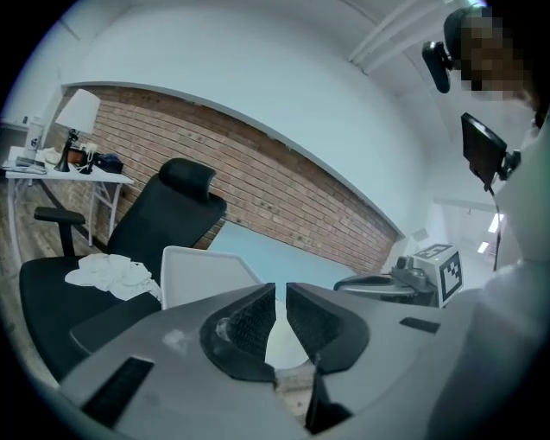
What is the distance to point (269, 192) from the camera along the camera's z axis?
0.942 m

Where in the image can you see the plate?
(283,345)

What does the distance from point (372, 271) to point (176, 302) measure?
1.998 m

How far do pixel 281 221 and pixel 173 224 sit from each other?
27.90 inches

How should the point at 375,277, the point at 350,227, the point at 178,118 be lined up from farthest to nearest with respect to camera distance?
the point at 350,227, the point at 178,118, the point at 375,277

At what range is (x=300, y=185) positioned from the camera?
3.239 ft

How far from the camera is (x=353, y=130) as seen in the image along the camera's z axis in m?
0.870

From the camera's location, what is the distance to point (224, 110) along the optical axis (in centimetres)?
68.7

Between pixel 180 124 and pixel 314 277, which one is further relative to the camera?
pixel 180 124

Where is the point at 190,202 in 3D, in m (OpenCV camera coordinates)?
(-0.416, -0.085, 0.578)

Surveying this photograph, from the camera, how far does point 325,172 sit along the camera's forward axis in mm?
1018

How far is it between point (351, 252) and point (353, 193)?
0.626 m

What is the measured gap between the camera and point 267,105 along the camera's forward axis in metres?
0.700

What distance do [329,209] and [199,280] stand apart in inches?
42.50

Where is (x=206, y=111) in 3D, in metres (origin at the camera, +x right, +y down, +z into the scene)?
(-0.498, -0.788, 0.724)

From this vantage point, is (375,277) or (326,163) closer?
(375,277)

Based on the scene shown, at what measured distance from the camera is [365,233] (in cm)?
125.9

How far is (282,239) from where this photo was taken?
1.028 metres
